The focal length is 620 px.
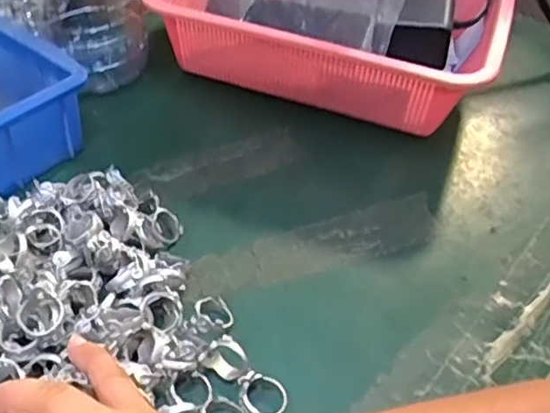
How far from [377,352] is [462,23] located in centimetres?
35.5

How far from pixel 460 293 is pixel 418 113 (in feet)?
0.51

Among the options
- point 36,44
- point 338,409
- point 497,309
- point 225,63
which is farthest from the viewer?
point 225,63

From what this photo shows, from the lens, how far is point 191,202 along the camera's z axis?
0.46 m

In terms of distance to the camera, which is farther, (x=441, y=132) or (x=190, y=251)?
(x=441, y=132)

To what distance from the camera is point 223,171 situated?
0.48m

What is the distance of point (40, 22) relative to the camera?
554 mm

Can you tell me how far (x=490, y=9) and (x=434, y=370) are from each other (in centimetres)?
33.6

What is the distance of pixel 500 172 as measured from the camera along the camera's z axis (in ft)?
1.66

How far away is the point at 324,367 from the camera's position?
0.37 metres

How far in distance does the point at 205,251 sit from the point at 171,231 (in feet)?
0.09

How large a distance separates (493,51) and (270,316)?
0.27 metres

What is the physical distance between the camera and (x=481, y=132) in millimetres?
541

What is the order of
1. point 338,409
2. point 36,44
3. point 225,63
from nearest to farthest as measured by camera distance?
1. point 338,409
2. point 36,44
3. point 225,63

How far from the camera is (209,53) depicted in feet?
1.75

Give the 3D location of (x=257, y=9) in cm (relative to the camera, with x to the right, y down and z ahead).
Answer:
(-1.5, -16.7, 52.2)

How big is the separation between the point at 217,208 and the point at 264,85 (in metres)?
0.14

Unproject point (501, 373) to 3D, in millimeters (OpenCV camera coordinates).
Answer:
(135, 99, 380)

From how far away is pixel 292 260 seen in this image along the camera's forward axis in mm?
424

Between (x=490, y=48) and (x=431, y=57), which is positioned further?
(x=431, y=57)

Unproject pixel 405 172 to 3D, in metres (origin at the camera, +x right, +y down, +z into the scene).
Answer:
(0.105, -0.028, 0.511)

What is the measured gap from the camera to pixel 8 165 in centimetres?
43.0

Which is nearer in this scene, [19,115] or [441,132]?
[19,115]
